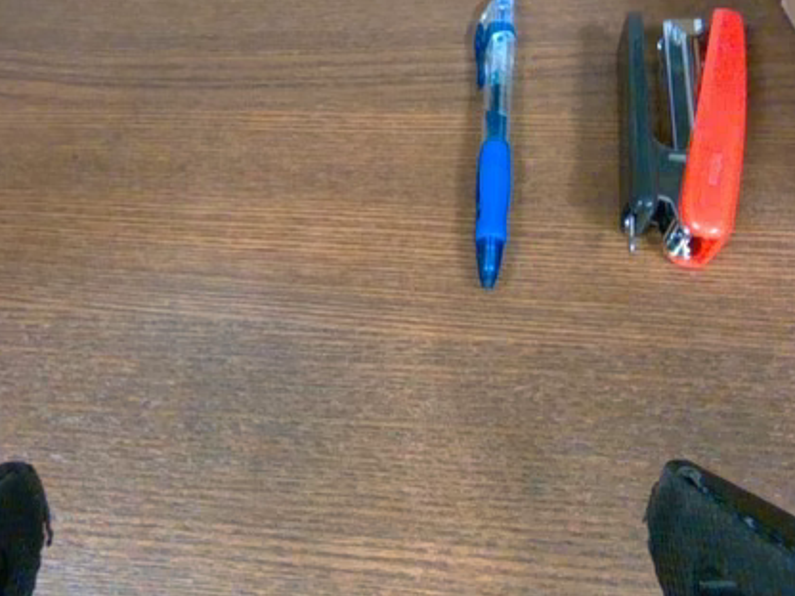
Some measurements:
The gap between the jaw tips and the blue pen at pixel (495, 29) is about 213mm.
